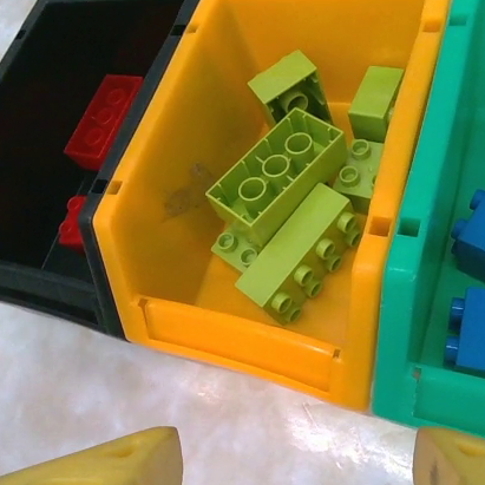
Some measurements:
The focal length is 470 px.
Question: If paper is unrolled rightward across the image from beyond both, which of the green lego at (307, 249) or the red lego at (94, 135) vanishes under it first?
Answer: the red lego

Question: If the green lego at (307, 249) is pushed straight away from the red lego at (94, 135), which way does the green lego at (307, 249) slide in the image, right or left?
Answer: right

